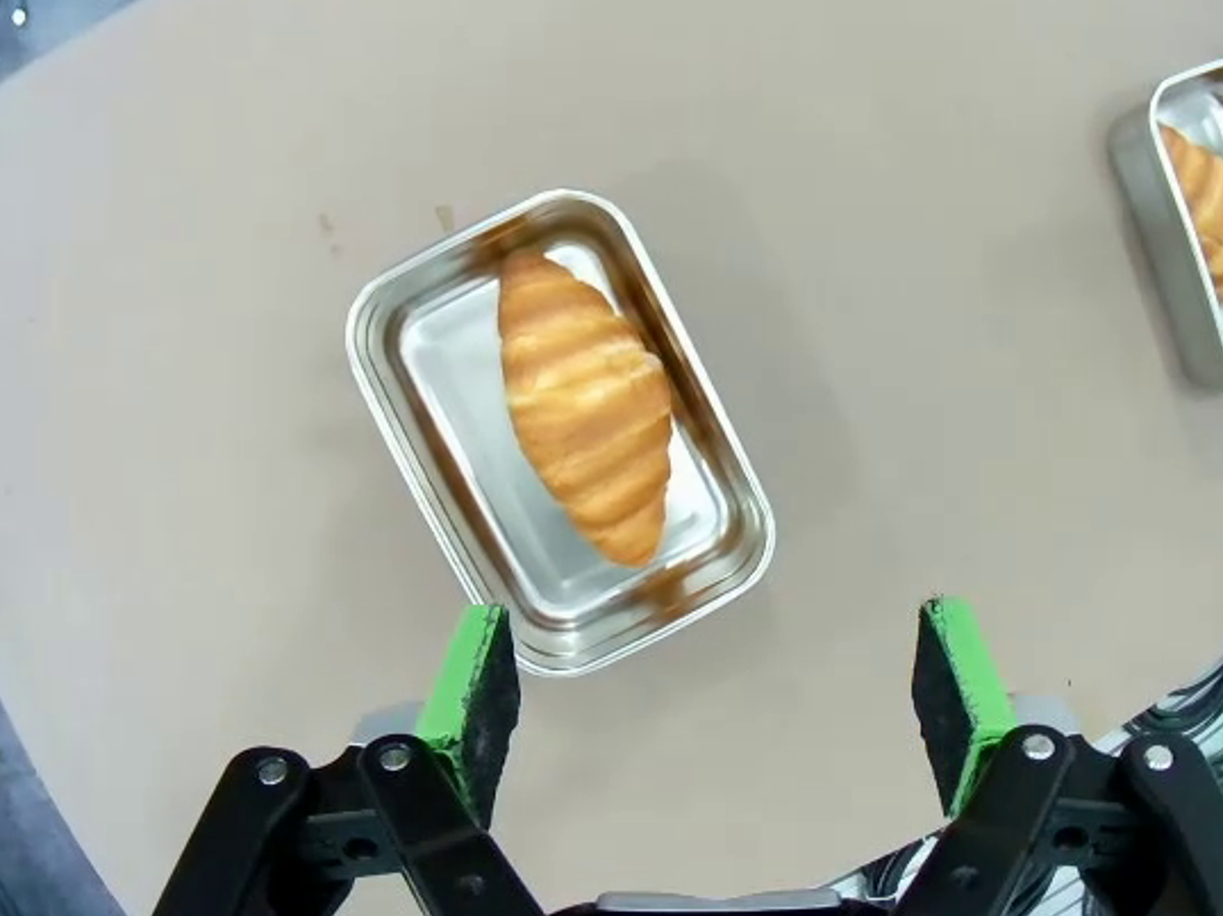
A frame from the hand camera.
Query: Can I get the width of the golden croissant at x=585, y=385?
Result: Roughly 6.6 centimetres
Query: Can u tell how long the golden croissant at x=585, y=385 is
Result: Roughly 12.1 centimetres
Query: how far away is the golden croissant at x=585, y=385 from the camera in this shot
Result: Roughly 33.5 centimetres
